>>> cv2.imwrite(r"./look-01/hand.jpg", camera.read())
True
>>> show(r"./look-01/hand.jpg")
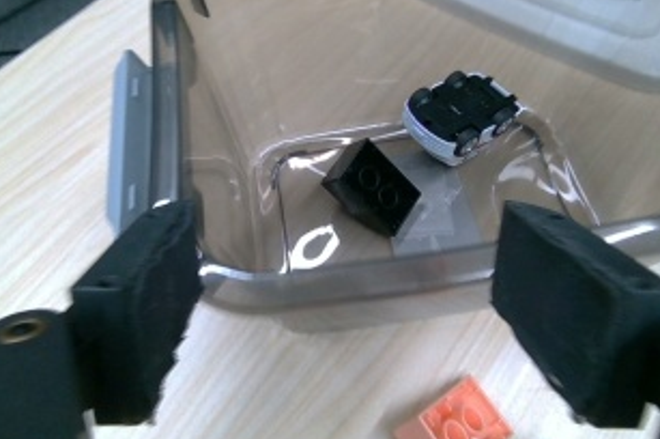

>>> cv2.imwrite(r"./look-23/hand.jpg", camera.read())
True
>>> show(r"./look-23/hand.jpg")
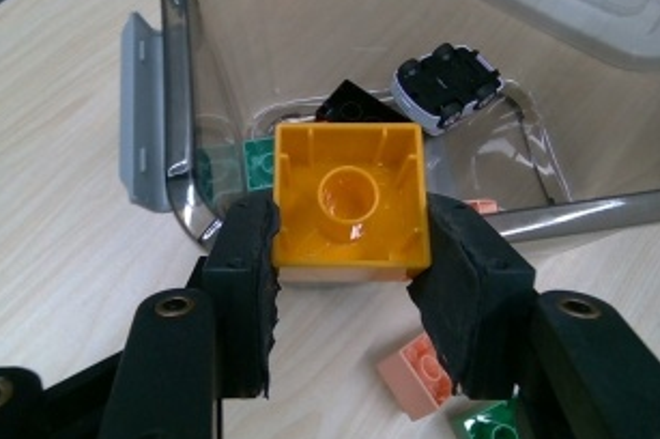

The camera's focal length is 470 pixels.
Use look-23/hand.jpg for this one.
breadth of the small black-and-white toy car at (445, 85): 0.045 m
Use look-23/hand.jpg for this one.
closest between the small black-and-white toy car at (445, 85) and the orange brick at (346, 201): the orange brick
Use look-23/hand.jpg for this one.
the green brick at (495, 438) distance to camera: 0.225 m
